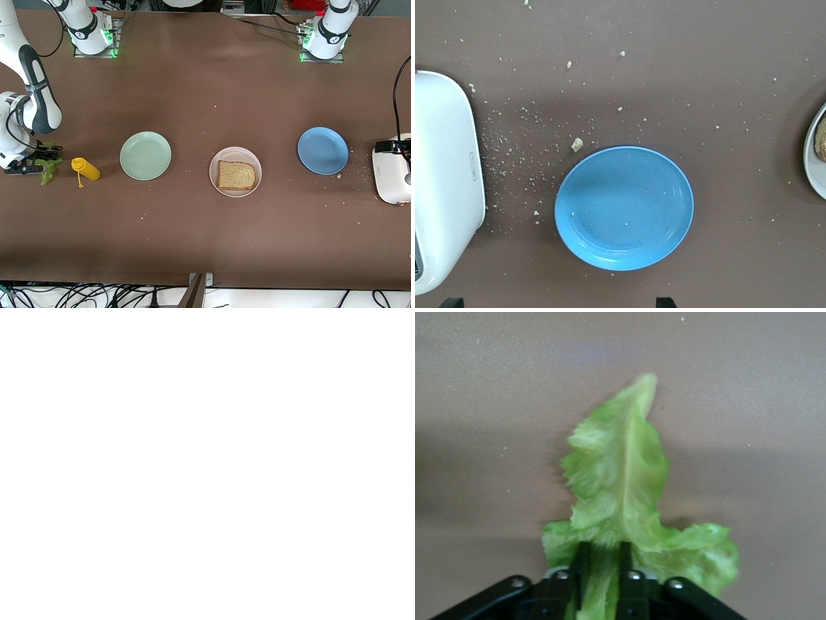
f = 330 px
- EE vertical move in image to aim at the glossy white toaster seen at <427, 171>: up
- gripper lateral delta to the glossy white toaster seen at <427, 171>: 134 mm to the left
- the glossy white toaster seen at <427, 171> distance along gripper axis: 143 mm
